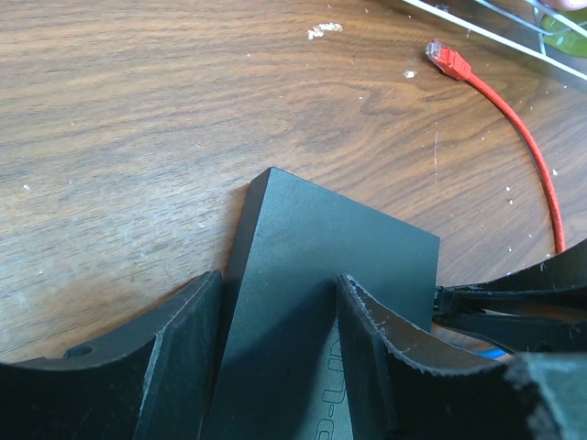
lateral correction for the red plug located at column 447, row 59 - right
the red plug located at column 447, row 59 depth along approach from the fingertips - 6.6 inches
